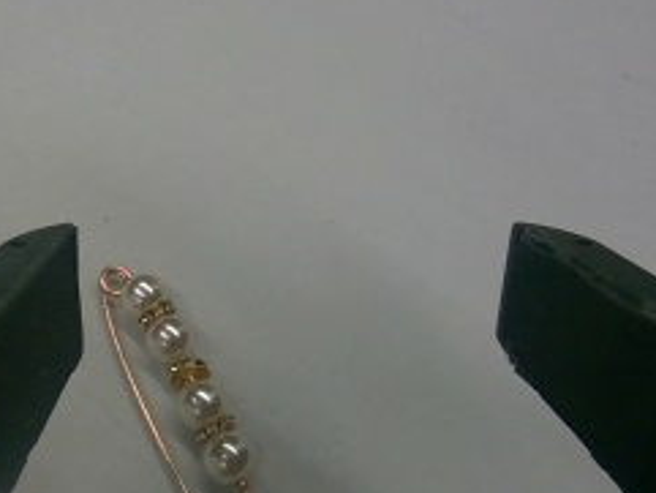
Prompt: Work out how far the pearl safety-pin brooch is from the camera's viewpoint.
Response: 13.5 centimeters

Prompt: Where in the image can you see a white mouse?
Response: no white mouse visible

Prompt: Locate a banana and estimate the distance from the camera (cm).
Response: no banana in this image

